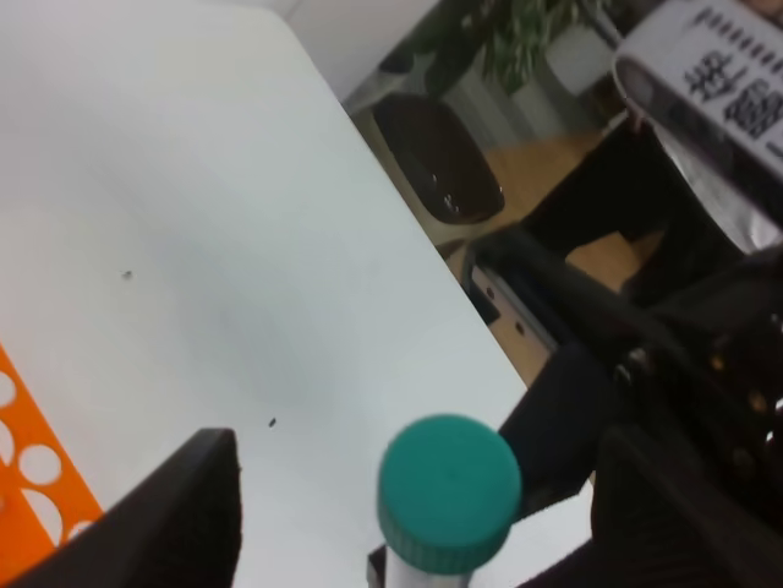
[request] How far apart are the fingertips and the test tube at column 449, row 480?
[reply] 0.018m
